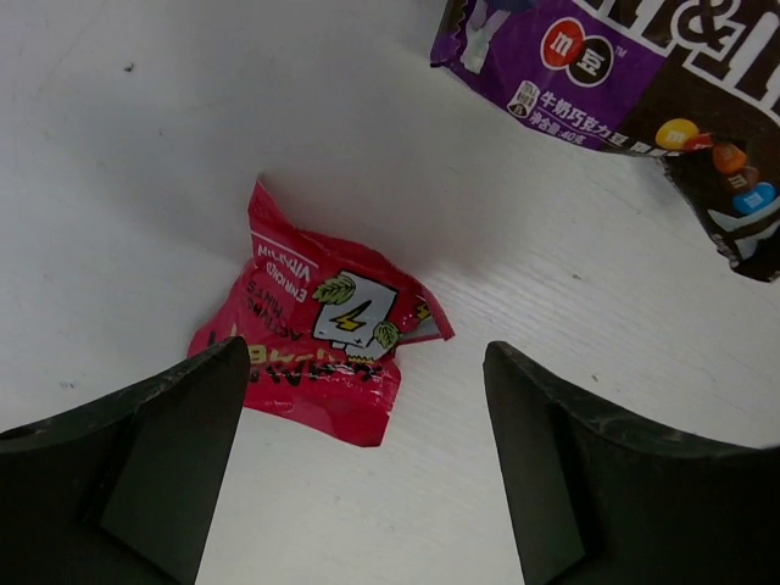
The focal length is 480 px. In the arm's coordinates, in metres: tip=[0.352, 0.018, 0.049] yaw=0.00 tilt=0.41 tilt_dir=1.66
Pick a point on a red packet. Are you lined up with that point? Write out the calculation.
Red packet: at (319, 330)
Where the gripper would land: (366, 332)
Gap right in the picture: about -0.016 m
Gap up in the picture: about -0.001 m
Picture right, in the arm's axes = (cos(yaw), sin(yaw)) = (cos(0.00), sin(0.00)) = (1.000, 0.000)
Picture up, in the arm's axes = (-sin(yaw), cos(yaw)) = (0.000, 1.000)
Move = gap right * picture right + gap up * picture up = -0.016 * (1.000, 0.000) + (-0.001) * (0.000, 1.000) = (-0.016, -0.001) m
Goal = tip + move = (0.352, 0.018) + (-0.016, -0.001) = (0.336, 0.017) m
Length of the move = sqrt((-0.016)^2 + (-0.001)^2) = 0.016 m
Lined up (within 0.02 m)? 0.016 < 0.02, so yes
